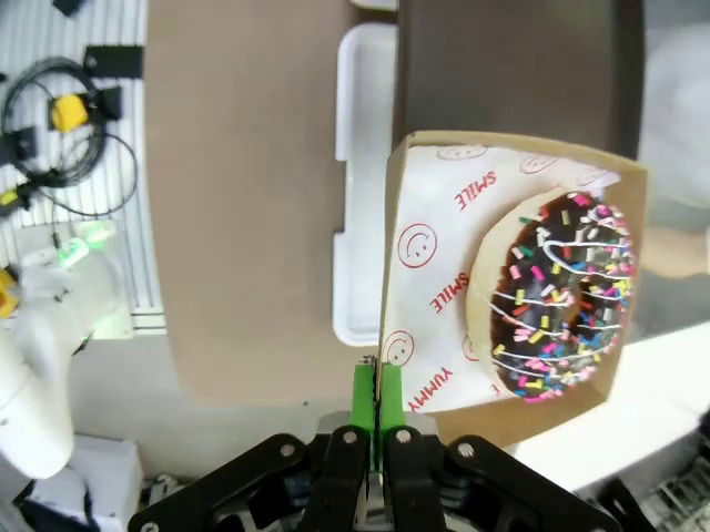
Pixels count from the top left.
<question>Would you say the spot at pixel (347, 355) is behind the spot at pixel (93, 477), depth-wise, from the camera's view? Return a boolean.</question>
<answer>False</answer>
<question>What is the distance between the camera and the spot at pixel (158, 358)?</question>
<answer>63.4 in.</answer>
<question>Quick one: depth of the spot at pixel (245, 365)?</question>
<answer>24.3 in.</answer>
<question>whether the spot at pixel (159, 477) is farther from the viewer than the spot at pixel (184, 71)
Return a boolean.</question>
<answer>True</answer>
<question>What is the depth value of the spot at pixel (347, 340)?</question>
<answer>23.7 in.</answer>
